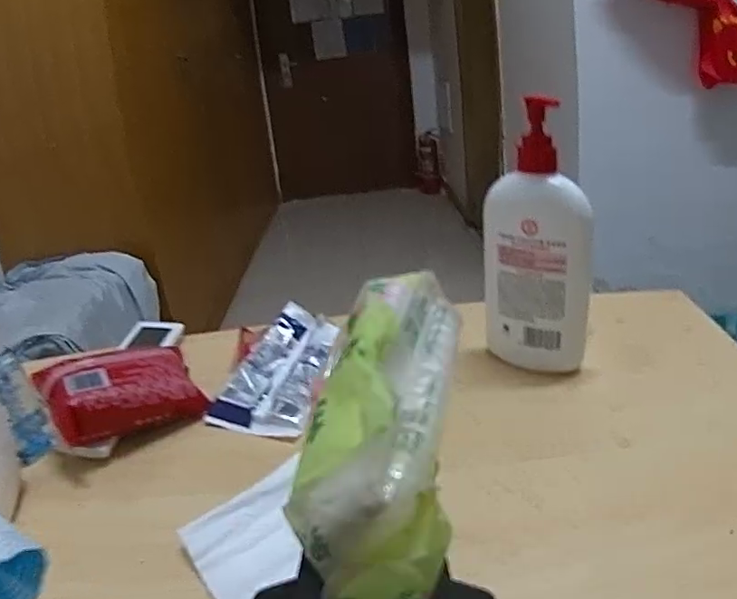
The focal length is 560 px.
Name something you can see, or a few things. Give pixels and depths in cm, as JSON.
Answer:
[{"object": "pump bottle", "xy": [539, 262], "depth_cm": 36.6}, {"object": "foil wrapper", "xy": [281, 371], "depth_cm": 40.4}, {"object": "green tissue pack", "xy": [380, 452], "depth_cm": 9.1}, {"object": "red wipes pack", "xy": [118, 398], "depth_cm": 35.2}, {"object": "desk", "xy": [688, 507], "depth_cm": 26.2}]

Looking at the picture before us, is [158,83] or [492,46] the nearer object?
[158,83]

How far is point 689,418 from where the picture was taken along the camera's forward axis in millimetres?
335

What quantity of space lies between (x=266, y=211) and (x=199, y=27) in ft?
4.831

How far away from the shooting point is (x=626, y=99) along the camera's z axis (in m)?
1.377

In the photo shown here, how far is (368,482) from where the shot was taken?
8.7 cm

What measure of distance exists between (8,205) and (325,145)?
2.725m

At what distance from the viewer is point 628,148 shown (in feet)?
4.704

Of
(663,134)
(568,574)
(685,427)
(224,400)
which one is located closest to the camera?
(568,574)

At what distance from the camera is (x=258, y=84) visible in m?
3.629

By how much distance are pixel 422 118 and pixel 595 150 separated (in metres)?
2.672

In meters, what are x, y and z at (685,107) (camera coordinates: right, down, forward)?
(0.913, -0.604, 1.374)

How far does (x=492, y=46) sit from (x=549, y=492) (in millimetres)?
2834

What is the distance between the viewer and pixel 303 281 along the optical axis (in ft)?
8.720

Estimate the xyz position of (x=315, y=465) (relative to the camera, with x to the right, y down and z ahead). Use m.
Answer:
(-0.010, 0.029, 0.096)

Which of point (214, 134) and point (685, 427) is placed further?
point (214, 134)

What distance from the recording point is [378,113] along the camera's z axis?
3.928 metres

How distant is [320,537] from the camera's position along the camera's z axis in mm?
88
